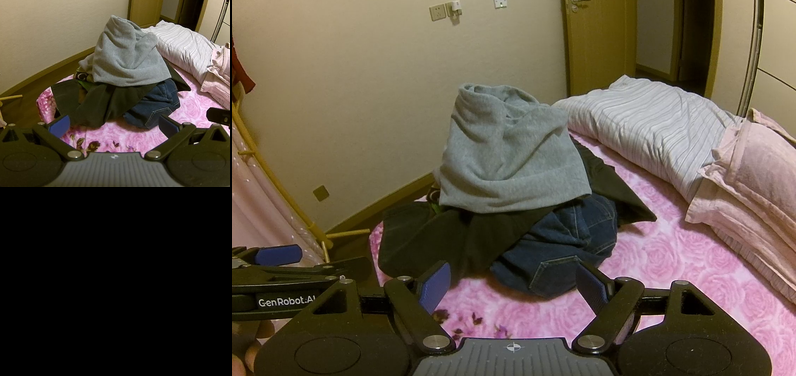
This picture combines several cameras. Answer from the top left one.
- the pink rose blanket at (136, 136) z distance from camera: 52.4 centimetres
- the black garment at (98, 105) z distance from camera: 47.5 centimetres
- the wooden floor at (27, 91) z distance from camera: 128.3 centimetres
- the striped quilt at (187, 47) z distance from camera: 78.5 centimetres
